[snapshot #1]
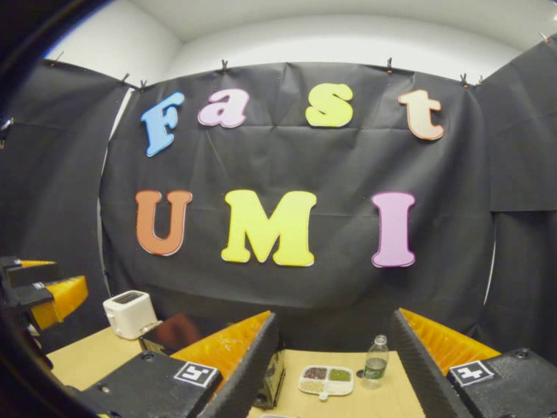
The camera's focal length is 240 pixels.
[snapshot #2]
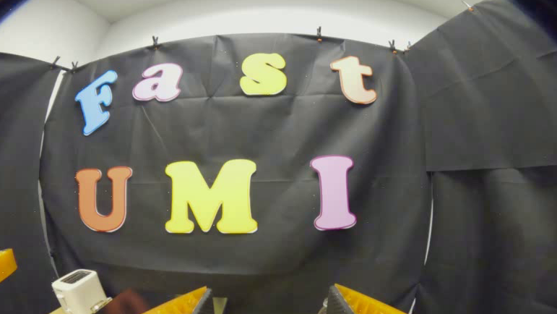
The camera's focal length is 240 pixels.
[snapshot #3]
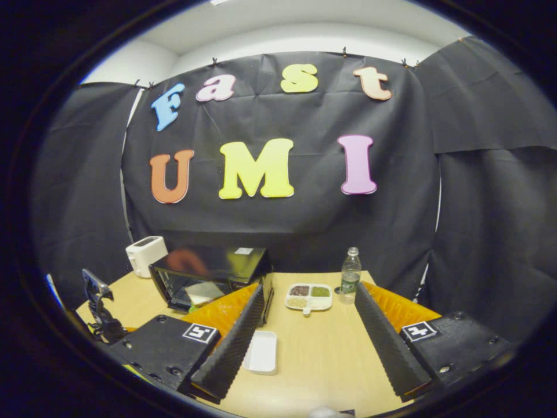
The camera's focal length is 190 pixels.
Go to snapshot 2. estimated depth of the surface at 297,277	71.4cm
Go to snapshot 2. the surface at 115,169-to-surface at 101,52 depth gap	16.1cm
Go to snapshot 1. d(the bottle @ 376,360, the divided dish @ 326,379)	17.4cm
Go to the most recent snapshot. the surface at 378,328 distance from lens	7.6cm
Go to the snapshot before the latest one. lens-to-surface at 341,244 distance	74.7cm
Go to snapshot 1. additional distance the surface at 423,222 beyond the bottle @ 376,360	25.7cm
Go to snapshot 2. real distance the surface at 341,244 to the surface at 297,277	20.6cm
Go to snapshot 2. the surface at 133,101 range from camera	82.7cm
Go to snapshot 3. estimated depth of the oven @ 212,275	41.8cm
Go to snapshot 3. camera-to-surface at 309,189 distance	75.4cm
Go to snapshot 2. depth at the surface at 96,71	83.9cm
